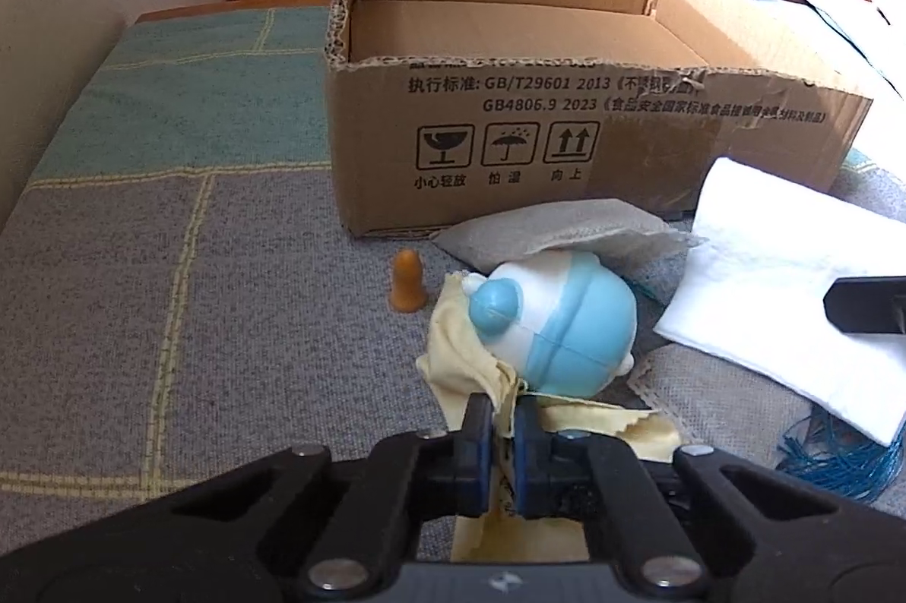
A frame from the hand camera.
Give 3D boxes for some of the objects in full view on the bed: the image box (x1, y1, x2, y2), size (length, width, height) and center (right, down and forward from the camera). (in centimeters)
1. small orange peg: [389, 248, 428, 313]; [1.2, 1.0, 2.1]; [-1.6, -0.6, 19.9] cm

